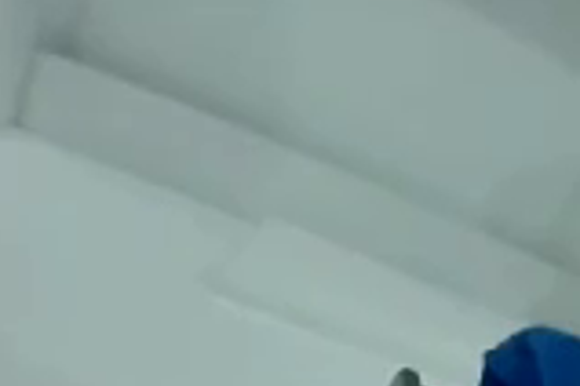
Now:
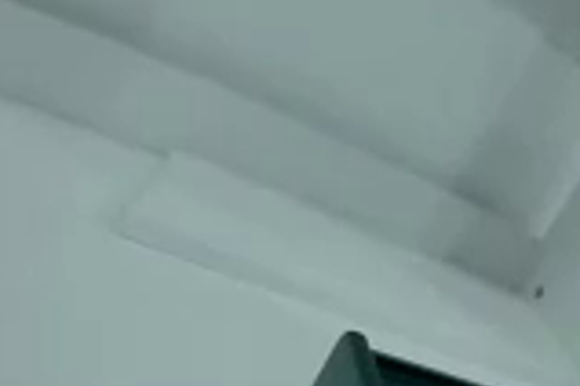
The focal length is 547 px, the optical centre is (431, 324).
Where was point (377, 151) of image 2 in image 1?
[461, 216]
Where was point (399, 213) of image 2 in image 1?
[483, 276]
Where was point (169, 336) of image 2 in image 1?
[252, 384]
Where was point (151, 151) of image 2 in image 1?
[248, 217]
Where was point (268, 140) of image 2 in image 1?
[356, 207]
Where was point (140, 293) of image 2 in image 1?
[228, 343]
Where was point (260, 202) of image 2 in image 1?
[348, 265]
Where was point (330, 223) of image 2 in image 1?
[415, 286]
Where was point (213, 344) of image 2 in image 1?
out of view
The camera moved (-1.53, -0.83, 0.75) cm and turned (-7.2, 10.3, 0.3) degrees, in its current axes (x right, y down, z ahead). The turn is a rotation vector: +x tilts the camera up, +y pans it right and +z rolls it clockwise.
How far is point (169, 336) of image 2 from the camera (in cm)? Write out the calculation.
Match in image 1: (252, 384)
Lens distortion: too large to triangulate
Depth by eye ≈ 26.0 cm
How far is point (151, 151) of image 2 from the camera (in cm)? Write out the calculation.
Match in image 1: (248, 217)
Lens distortion: too large to triangulate
Depth by eye ≈ 44.9 cm
